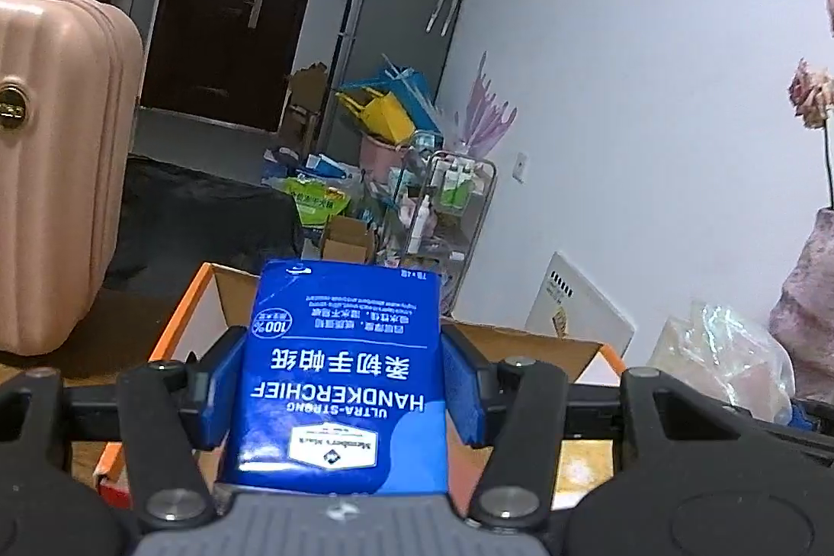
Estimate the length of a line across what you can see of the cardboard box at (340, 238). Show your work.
Actual span ~ 19.6 cm
Edges: (322, 236), (374, 242)
Span in pixels = sqrt((374 - 322)**2 + (242 - 236)**2) = 52 px
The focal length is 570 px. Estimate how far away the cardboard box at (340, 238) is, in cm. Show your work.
Distance = focal length * actual span / span in pixels = 570 * 19.6 / 52 = 214.8 cm
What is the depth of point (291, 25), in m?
4.409
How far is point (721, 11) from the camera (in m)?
0.928
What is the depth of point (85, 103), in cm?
28.9
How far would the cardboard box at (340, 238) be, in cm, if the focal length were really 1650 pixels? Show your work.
Distance = focal length * actual span / span in pixels = 1650 * 19.6 / 52 = 621.9 cm
